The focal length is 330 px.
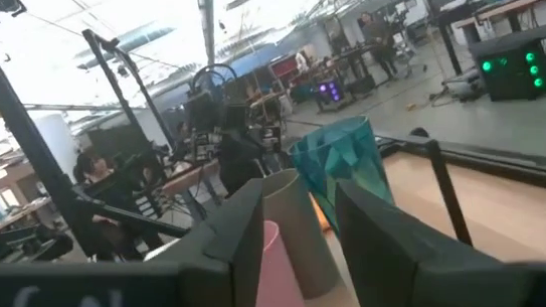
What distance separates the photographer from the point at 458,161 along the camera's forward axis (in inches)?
23.18

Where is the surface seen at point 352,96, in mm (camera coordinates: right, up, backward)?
(1165, 842, -4814)

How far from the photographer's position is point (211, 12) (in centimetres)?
435.1

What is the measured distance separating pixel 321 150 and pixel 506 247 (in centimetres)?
25.0

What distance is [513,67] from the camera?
2.843 meters

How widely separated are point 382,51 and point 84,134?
414.2cm

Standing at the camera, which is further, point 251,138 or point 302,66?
point 302,66

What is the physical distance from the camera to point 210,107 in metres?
0.638

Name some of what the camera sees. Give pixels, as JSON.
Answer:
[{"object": "person", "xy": [99, 176]}]

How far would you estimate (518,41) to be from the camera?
2.756 m

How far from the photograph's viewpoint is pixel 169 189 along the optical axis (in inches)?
80.74

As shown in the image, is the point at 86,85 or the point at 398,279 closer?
the point at 398,279

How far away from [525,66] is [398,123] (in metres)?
1.347

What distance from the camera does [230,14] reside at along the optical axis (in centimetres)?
448.6

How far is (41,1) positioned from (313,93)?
11.331 feet

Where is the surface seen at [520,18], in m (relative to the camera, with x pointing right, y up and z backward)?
(2.284, 1.244, -2.995)

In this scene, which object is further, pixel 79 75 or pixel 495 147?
pixel 79 75

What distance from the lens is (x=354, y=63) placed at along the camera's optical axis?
15.493ft
